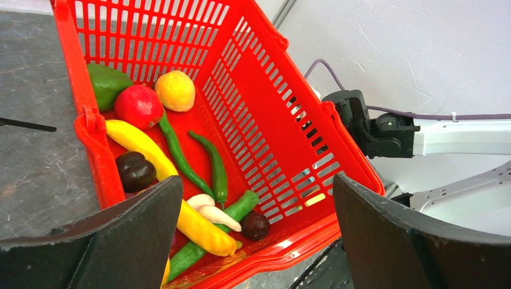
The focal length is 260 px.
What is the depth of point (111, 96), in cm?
42.5
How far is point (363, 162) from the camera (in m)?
0.357
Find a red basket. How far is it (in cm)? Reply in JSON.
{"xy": [279, 135], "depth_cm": 45.4}
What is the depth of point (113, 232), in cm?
7.7
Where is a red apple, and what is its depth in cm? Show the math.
Position in the image: (137, 105)
Edges: (131, 124), (148, 87)
Span in the image = √((148 − 131)² + (124 − 87)²) = 41 px
Physical span ≈ 6.8 cm
Distance = focal length × physical span / span in the image = 260 × 6.8 / 41 = 43.1 cm
